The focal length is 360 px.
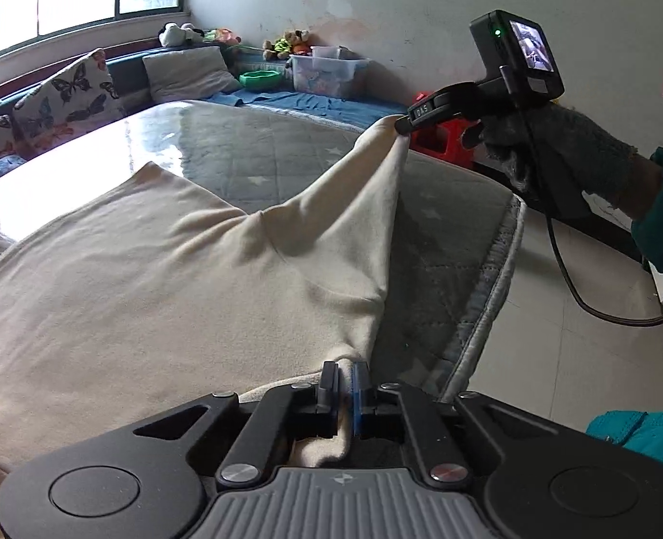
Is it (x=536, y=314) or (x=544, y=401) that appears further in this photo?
(x=536, y=314)

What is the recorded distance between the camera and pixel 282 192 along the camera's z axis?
0.342m

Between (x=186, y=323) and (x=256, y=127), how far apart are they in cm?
38.9

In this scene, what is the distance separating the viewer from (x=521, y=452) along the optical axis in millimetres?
60

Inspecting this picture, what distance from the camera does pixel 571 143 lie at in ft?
0.730

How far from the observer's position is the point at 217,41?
213.0 centimetres

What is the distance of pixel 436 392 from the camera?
177 millimetres

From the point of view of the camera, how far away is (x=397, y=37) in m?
1.744

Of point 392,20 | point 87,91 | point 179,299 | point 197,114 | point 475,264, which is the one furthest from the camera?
point 392,20

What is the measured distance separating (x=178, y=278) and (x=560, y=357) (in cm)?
129.4

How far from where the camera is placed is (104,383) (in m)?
0.158

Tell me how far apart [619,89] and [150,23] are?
3.318m

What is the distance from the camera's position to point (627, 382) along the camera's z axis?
0.967 meters

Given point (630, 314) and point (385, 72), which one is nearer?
point (630, 314)

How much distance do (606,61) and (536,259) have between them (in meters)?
1.174

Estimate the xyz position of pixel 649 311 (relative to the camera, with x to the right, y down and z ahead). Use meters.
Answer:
(1.622, 0.195, 1.265)

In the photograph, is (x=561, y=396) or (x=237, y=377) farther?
(x=561, y=396)

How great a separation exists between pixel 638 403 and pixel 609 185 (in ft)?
4.152

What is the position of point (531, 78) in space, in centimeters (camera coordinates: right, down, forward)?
(15.4, -15.2, 21.7)

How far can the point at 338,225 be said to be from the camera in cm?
27.6

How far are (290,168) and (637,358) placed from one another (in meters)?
1.579

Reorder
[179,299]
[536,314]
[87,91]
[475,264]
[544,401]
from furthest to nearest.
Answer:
[87,91] > [536,314] > [544,401] > [475,264] > [179,299]

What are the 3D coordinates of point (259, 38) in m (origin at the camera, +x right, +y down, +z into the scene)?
(-0.547, -1.725, 2.209)
